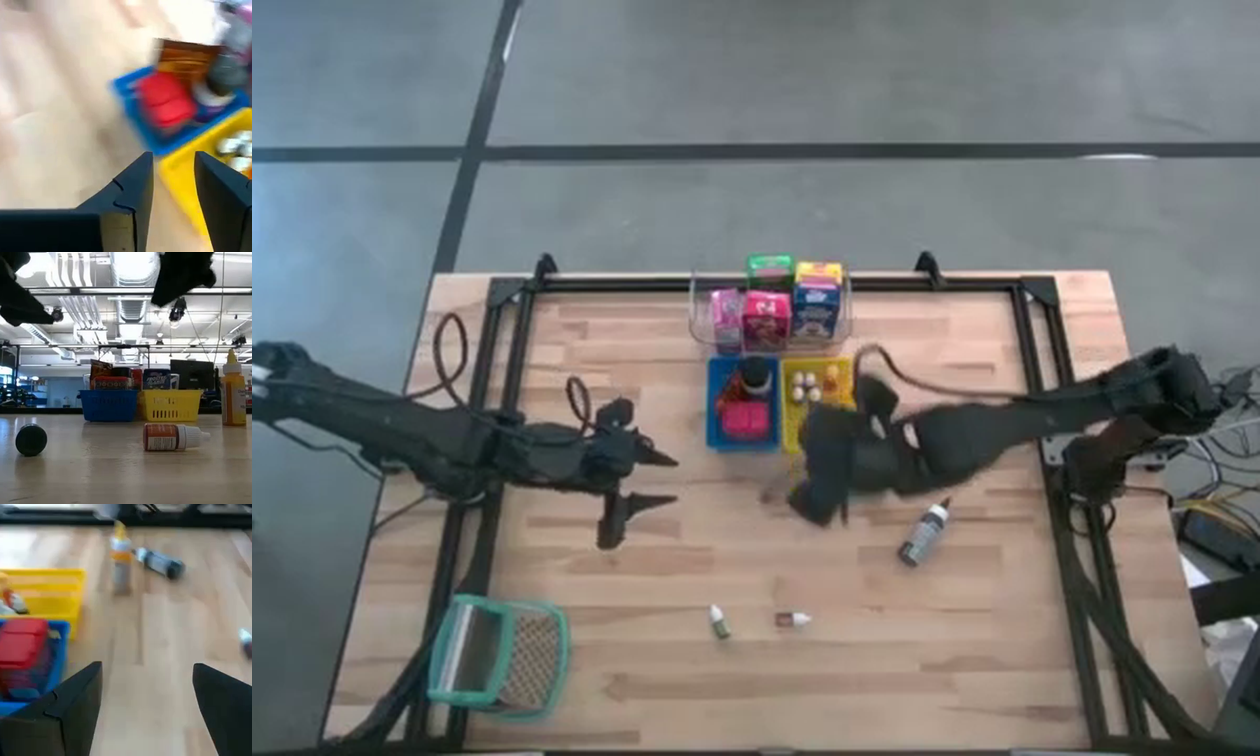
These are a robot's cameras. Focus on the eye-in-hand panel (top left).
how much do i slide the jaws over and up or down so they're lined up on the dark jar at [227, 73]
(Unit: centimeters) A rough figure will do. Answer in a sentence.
Move 7 centimeters to the right and 2 centimeters up to align with the dark jar at [227, 73].
